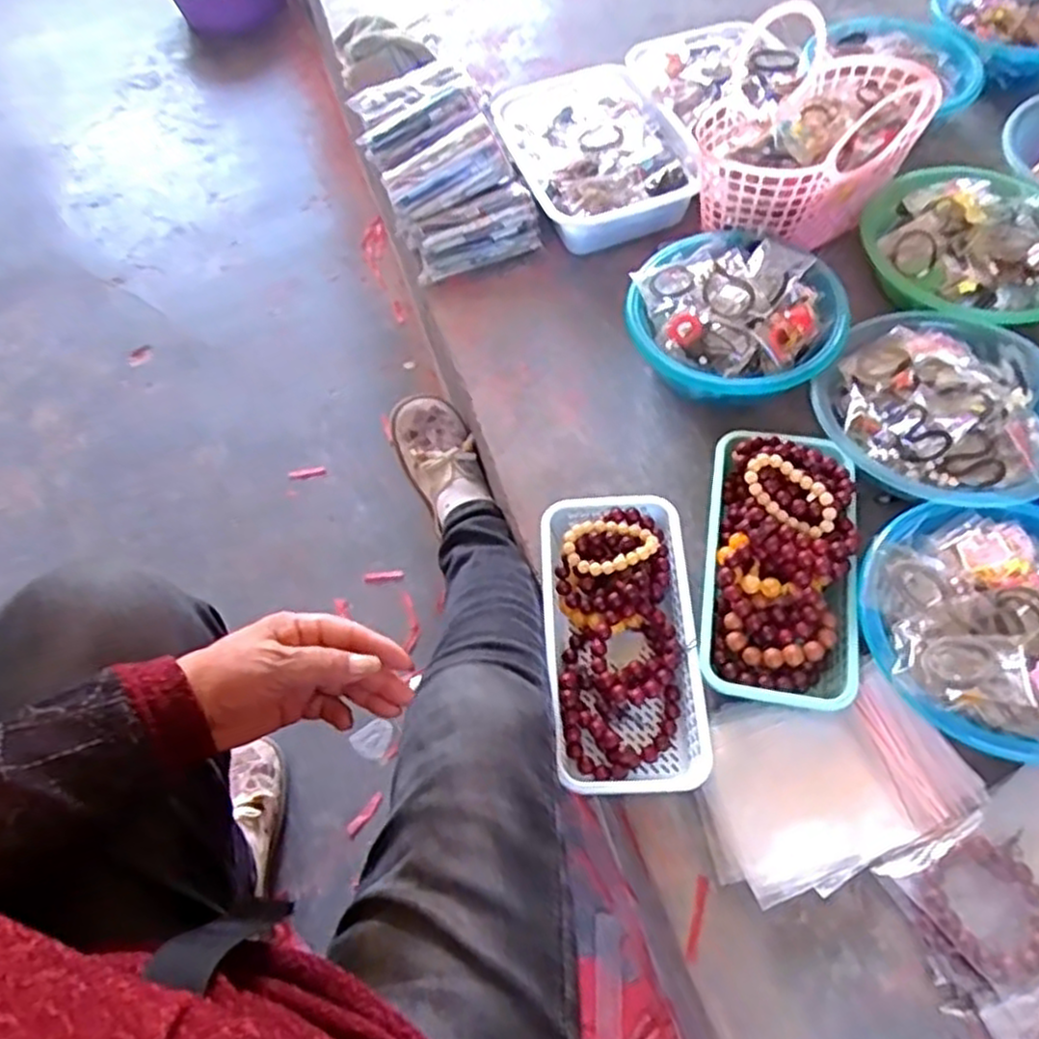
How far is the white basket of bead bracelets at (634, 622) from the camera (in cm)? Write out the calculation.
Edge pixels: (609, 497), (638, 795)
Real span: about 26.7 cm
Apparent span = sqrt((638 - 609)^2 + (795 - 497)^2) = 299 px
Focal length: about 760 px
Distance from the camera = focal length * real span / apparent span = 760 * 26.7 / 299 = 67.9 cm
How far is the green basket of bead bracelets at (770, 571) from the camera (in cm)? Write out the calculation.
Edge pixels: (781, 435), (779, 705)
Real span: about 24.5 cm
Apparent span = sqrt((781 - 779)^2 + (705 - 435)^2) = 270 px
Distance from the camera = focal length * real span / apparent span = 760 * 24.5 / 270 = 69.0 cm
